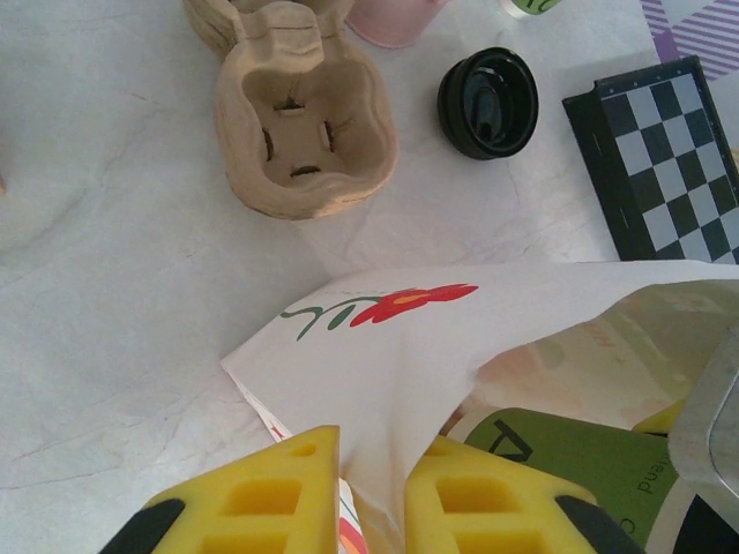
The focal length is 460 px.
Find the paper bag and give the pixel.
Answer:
(393,346)

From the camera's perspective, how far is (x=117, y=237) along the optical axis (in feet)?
0.98

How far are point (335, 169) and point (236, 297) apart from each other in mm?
115

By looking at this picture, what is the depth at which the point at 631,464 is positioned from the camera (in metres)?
0.14

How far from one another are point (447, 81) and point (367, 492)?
0.37m

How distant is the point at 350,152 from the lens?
0.31m

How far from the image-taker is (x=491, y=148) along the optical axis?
0.39m

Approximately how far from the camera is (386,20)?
365mm

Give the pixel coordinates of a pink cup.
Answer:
[393,14]

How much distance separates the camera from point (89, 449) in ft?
0.91

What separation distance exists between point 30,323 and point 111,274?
0.05m

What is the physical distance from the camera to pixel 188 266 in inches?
12.34

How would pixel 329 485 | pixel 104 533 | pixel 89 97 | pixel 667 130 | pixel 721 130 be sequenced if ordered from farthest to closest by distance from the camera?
pixel 721 130, pixel 667 130, pixel 89 97, pixel 104 533, pixel 329 485

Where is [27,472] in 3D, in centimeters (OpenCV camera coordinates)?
(-19.8, 11.5, 26.4)

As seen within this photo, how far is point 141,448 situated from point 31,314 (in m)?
0.11

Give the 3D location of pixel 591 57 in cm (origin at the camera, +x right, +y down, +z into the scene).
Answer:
(25.7, -24.9, 50.4)

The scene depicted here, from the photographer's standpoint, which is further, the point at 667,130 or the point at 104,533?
the point at 667,130

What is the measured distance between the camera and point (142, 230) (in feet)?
1.00

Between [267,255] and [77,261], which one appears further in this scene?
[267,255]
